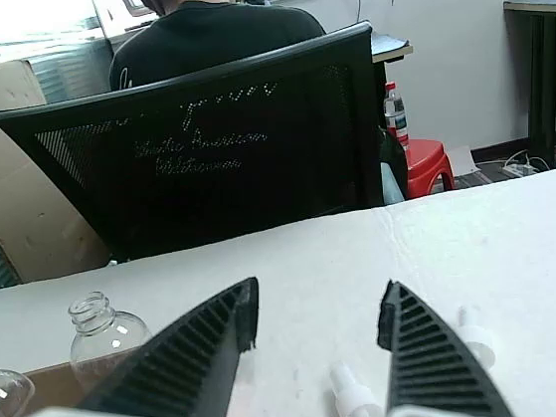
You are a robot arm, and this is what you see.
**Taking depth into account, what's the distance between pixel <499, 119> and pixel <227, 178>?
A. 111.0 centimetres
B. 227.5 centimetres**
B. 227.5 centimetres

**Camera-wise, pixel <514, 191> or pixel <118, 171>, which is closer?
A. pixel <118, 171>
B. pixel <514, 191>**
B. pixel <514, 191>

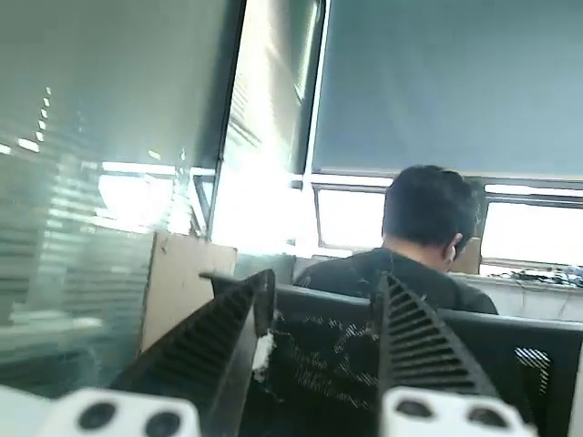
**Taking depth into account, what's the distance between pixel <332, 87> and pixel <547, 248>?
A. 110.6 centimetres
B. 76.6 centimetres
C. 159.7 centimetres
D. 230.6 centimetres**
C. 159.7 centimetres

**Camera-wise, pixel <332, 87> or pixel <48, 121>, which is closer?
A. pixel <48, 121>
B. pixel <332, 87>**
A. pixel <48, 121>

